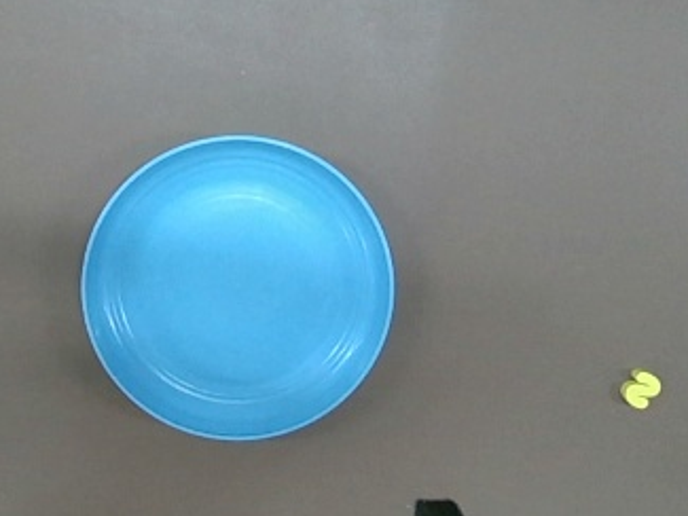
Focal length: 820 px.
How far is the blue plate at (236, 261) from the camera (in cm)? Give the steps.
True size ≈ 19.6 cm
Opposite edges: (83, 287), (392, 287)
Apparent size = 392 − 83 = 309 px
Depth = focal length × true size ÷ apparent size = 820 × 19.6 ÷ 309 = 52.0 cm
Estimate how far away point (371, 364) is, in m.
0.524
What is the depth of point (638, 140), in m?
0.532
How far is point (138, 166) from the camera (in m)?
0.532
